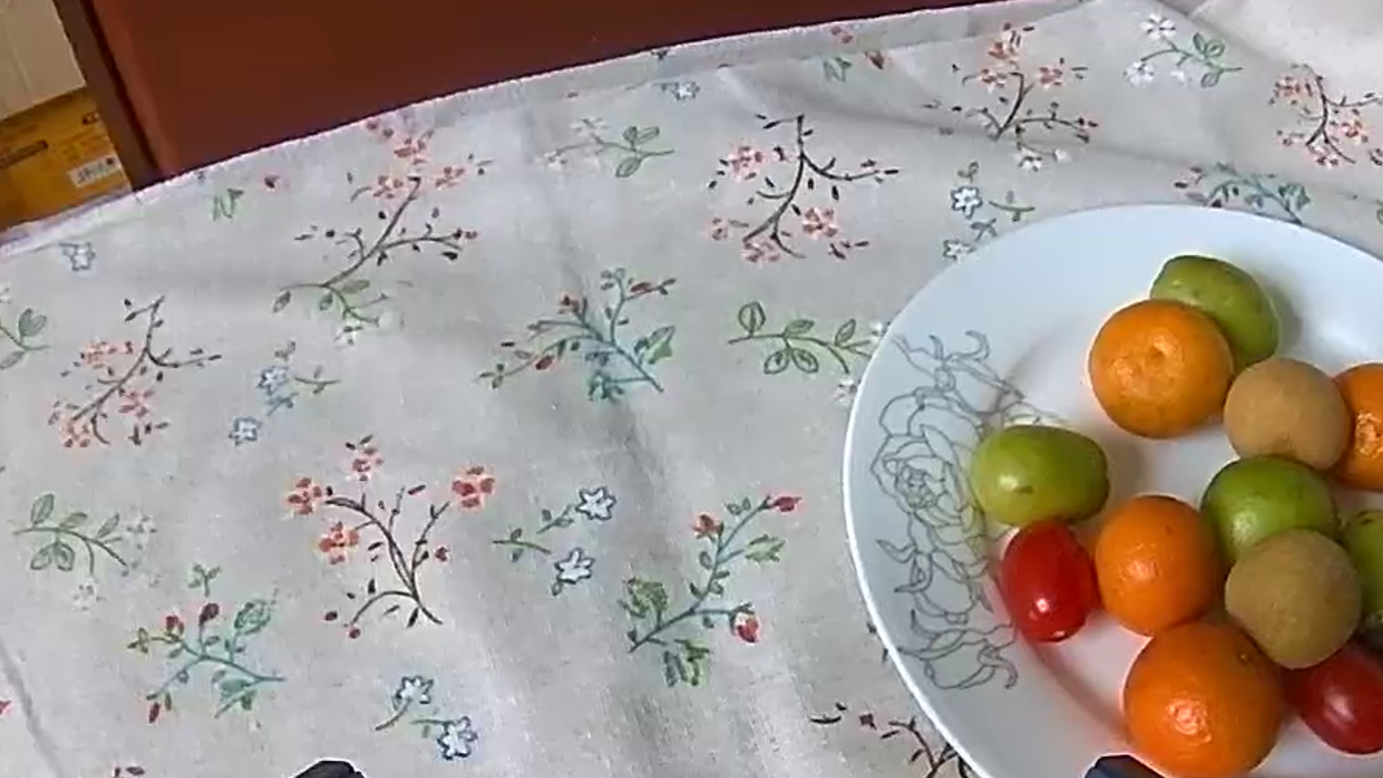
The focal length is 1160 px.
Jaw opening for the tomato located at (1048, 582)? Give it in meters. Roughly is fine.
0.02

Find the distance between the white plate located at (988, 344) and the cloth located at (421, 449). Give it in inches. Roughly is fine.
6

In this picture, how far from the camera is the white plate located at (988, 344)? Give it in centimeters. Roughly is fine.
29

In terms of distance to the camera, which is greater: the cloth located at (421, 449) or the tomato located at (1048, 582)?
cloth

